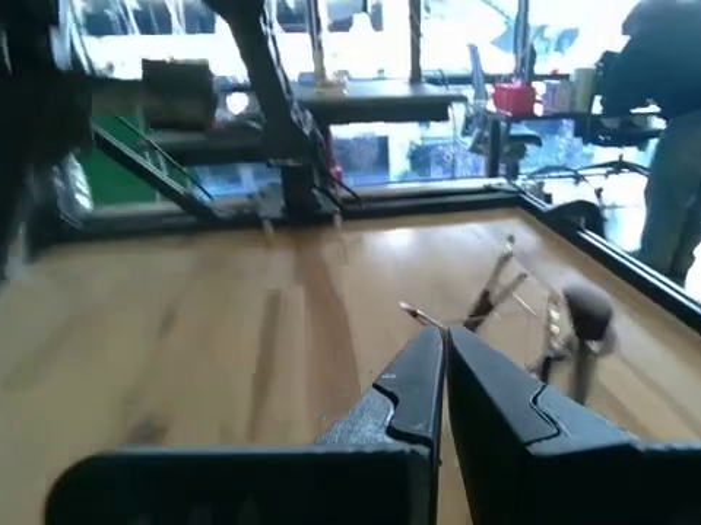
**Need the camera-distance difference: pixel column 533, row 201 minus pixel column 130, row 337.
1: 27.1 centimetres
2: 13.5 centimetres**
1: 27.1 centimetres

**Depth estimate for pixel column 361, row 407, please.
1: 1.5 centimetres
2: 3.2 centimetres
3: 6.8 centimetres**
3: 6.8 centimetres

**Let me check the distance from pixel column 361, row 407 to pixel column 431, row 433.**
1.2 centimetres

**In this picture, how far from the camera is pixel column 536, row 420?
1: 6.1 centimetres
2: 3.3 centimetres**
1: 6.1 centimetres

**I'd like the distance from the camera to pixel column 489, row 95.
1: 385.5 centimetres
2: 263.2 centimetres**
2: 263.2 centimetres

**Can you tell how far pixel column 431, row 433 is from the camera?
1: 3.5 centimetres
2: 6.0 centimetres**
2: 6.0 centimetres

**the depth at pixel column 196, row 401?
1: 39.0 centimetres
2: 24.7 centimetres**
1: 39.0 centimetres

